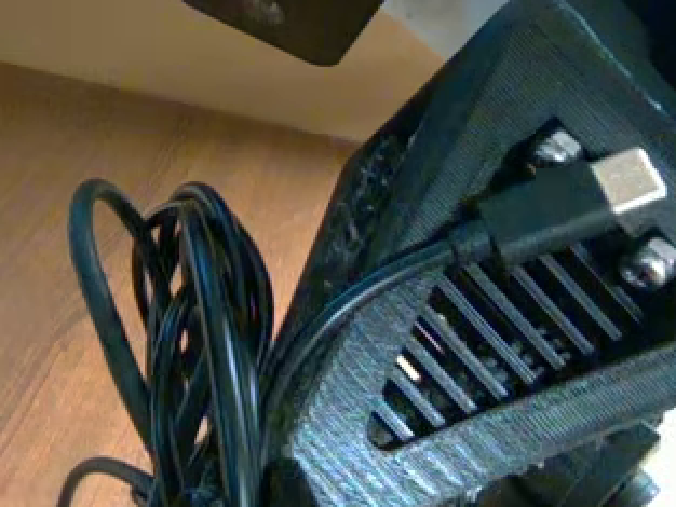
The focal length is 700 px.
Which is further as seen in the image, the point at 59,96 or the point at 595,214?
the point at 59,96

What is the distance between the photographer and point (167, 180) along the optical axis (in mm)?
772

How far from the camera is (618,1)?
0.362ft

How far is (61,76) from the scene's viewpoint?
0.918 metres

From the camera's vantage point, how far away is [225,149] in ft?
2.792

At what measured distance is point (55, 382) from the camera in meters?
0.519

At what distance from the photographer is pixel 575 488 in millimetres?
396

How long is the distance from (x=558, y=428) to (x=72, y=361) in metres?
0.499

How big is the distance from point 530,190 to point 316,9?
0.074 metres

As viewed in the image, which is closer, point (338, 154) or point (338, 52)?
point (338, 52)

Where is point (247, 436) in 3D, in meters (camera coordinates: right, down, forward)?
(-0.011, 0.023, 0.086)

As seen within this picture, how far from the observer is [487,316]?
107 millimetres

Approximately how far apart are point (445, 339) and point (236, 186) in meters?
0.706

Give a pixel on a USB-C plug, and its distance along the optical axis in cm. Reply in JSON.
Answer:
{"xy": [625, 188], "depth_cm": 10.1}

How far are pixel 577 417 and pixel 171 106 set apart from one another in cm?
87.4

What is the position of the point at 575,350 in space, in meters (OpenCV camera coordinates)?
(0.035, 0.014, 0.108)

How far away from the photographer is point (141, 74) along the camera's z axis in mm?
911

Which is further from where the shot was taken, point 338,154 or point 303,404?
point 338,154
